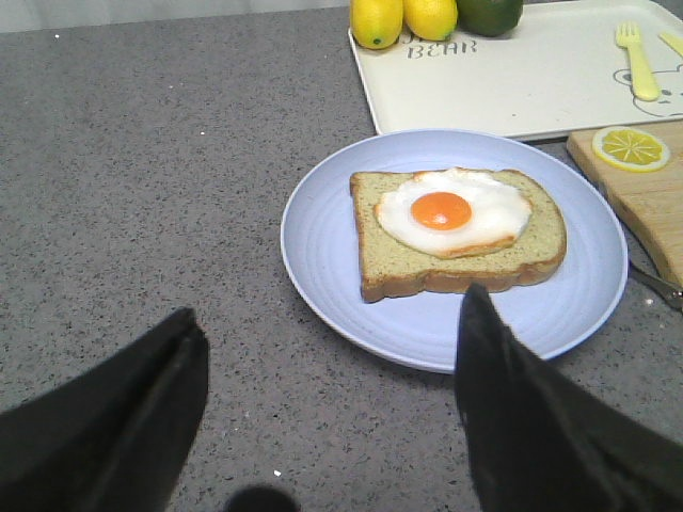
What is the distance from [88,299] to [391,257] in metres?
0.209

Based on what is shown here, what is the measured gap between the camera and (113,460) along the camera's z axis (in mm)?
75

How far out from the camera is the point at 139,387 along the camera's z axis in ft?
0.268

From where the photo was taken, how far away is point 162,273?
374 millimetres

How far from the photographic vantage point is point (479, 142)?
0.425m

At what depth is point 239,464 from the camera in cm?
27.6

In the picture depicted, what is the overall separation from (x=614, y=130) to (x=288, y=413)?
34.8cm

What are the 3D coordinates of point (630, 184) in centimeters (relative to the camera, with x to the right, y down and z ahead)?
(21.6, -3.6, 39.7)

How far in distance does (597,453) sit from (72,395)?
0.072 meters

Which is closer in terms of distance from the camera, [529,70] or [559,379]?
[559,379]

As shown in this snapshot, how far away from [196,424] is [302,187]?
29.5 cm

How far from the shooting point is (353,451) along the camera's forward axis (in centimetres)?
27.8

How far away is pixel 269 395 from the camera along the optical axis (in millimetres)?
303

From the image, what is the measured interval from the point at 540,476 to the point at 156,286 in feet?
1.075

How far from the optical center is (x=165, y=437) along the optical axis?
0.090m

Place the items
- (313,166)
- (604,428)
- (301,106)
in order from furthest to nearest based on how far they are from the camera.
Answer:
(301,106)
(313,166)
(604,428)

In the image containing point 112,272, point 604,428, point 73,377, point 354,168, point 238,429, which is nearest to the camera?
point 604,428

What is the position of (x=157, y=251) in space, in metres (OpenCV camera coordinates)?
(-0.138, 0.014, 0.391)

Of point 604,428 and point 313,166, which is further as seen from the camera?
point 313,166

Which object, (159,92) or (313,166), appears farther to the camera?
(159,92)

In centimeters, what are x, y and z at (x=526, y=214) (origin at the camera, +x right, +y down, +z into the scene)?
(12.4, -1.2, 35.3)

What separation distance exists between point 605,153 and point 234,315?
1.025 ft

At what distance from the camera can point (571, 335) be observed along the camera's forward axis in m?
0.299
